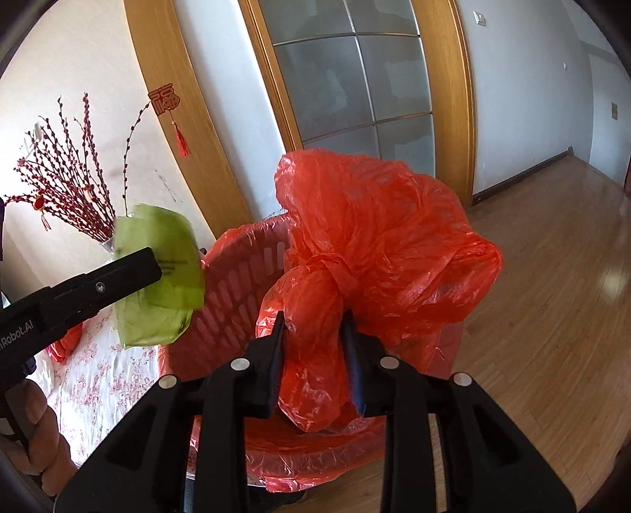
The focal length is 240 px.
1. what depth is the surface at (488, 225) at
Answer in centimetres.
117 cm.
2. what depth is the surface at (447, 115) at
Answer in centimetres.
105 cm.
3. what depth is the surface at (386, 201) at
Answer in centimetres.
13 cm.
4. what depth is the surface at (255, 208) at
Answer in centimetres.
88 cm.
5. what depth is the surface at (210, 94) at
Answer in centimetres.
59 cm.
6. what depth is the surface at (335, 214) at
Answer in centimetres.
13 cm.
